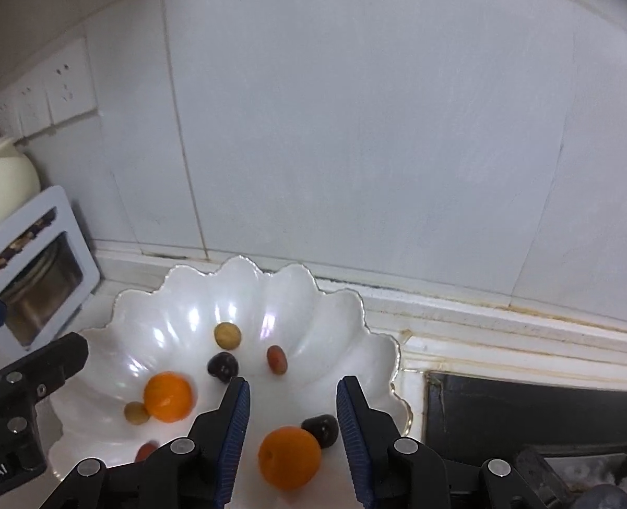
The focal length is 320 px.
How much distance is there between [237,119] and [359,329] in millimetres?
209

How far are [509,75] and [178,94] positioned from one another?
275 mm

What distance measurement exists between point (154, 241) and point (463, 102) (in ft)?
1.190

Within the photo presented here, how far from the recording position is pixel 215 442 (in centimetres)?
7.3

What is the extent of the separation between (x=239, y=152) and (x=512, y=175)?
0.236 meters

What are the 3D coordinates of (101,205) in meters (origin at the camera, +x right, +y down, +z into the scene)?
(-0.271, -0.073, 0.350)

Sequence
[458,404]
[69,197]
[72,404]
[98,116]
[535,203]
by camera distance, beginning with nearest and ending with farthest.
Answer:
[72,404], [535,203], [458,404], [98,116], [69,197]

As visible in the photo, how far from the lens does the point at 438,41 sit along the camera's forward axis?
0.184 metres

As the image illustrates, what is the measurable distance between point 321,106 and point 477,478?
25.0 cm

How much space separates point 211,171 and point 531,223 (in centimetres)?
30.0

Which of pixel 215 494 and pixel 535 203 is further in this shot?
pixel 535 203

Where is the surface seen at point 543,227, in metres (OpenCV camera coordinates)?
(0.210, -0.032, 0.239)

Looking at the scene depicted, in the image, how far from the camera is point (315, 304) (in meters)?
0.299

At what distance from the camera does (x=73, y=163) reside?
0.317 m

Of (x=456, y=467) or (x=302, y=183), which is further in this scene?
(x=302, y=183)

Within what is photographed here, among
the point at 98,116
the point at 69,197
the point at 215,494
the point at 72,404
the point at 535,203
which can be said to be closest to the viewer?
the point at 215,494

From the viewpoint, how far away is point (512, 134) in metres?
0.206

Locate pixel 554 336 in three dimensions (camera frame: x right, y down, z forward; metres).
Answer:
(0.276, 0.080, 0.281)

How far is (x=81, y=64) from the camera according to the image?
0.233 m

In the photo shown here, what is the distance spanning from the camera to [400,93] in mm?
216

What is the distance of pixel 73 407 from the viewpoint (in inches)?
7.38

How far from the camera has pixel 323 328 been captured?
29.1 centimetres

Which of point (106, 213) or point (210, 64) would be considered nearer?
point (210, 64)
